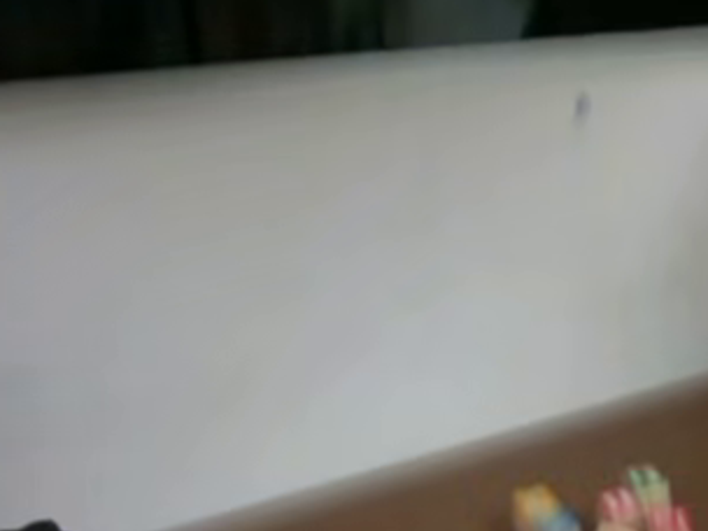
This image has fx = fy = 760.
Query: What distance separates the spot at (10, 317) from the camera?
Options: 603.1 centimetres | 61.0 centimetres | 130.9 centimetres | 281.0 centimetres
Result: 61.0 centimetres
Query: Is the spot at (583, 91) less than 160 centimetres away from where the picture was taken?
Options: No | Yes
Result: Yes
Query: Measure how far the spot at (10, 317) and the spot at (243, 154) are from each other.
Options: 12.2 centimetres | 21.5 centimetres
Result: 21.5 centimetres
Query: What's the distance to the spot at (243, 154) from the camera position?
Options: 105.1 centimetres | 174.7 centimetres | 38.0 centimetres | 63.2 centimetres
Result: 63.2 centimetres
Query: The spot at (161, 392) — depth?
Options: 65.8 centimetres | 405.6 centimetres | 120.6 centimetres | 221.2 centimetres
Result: 65.8 centimetres
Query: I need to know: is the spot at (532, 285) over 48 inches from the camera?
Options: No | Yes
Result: No
